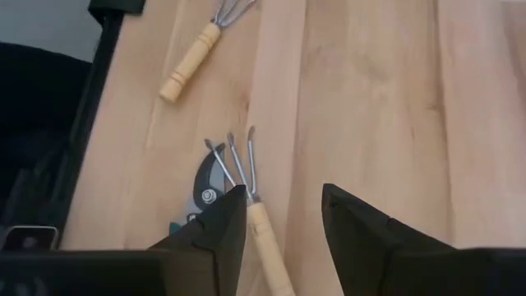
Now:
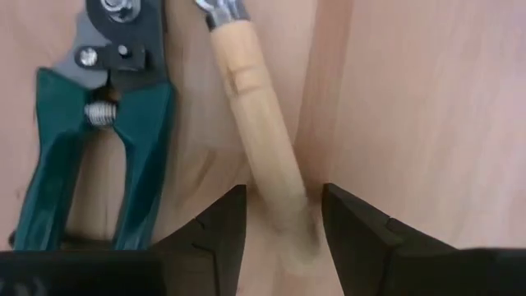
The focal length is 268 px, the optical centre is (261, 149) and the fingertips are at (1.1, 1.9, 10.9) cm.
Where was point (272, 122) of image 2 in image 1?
[272, 247]
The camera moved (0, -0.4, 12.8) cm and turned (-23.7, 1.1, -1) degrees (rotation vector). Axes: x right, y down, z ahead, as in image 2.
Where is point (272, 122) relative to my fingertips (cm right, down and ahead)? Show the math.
Match in image 1: (272, 247)
Lens distortion: small, but the point shifts too little to triangulate reliably
Depth ≈ 9.3 cm
Right of the camera = (x − centre x) × depth / focal length = (272 − 261) × 9.3 / 268 = 0.4 cm
Down from the camera = (y − centre y) × depth / focal length = (122 − 149) × 9.3 / 268 = -0.9 cm
Offset = (right, down, depth) − fingertips = (0.4, -0.9, 9.3) − (1.1, 1.9, 10.9) = (-0.7, -2.8, -1.6) cm
Between the fingers? no
